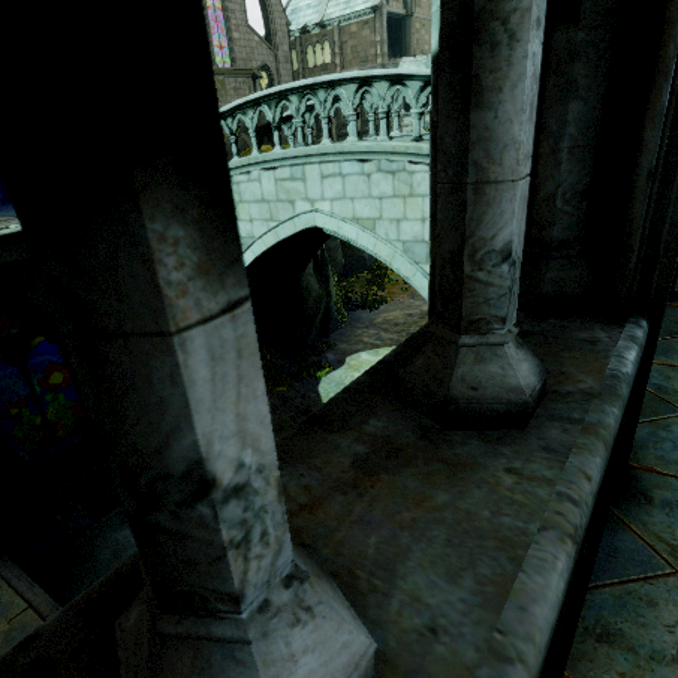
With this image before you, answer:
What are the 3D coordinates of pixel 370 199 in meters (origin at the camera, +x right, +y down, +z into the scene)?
(0.58, -2.77, 10.20)

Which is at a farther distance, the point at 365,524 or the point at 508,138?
the point at 508,138

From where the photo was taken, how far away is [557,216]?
77.0 inches

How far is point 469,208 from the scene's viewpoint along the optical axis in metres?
1.17

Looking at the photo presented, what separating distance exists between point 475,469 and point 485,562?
0.28 metres

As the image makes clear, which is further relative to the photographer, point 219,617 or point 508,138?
point 508,138

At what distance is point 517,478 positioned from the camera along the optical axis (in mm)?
1107

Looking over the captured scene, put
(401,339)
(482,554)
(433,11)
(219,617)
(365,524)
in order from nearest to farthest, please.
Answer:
(219,617)
(482,554)
(365,524)
(433,11)
(401,339)

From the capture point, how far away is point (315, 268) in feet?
59.0

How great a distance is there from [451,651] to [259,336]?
15118mm

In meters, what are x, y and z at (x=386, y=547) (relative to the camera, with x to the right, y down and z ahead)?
(0.09, 0.42, 0.93)

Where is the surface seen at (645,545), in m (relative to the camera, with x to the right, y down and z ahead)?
(1.31, 0.90, 2.09)

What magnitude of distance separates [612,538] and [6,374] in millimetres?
31631

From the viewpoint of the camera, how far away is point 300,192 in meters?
11.1

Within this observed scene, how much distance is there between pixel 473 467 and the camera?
3.78 ft

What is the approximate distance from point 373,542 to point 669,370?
3410mm

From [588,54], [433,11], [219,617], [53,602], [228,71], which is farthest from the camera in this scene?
[228,71]

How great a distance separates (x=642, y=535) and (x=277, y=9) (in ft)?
152

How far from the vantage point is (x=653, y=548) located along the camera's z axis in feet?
6.80

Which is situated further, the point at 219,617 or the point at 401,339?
the point at 401,339

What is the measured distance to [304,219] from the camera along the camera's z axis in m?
11.2

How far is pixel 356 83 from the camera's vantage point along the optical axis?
384 inches

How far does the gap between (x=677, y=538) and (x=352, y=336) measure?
16887 millimetres
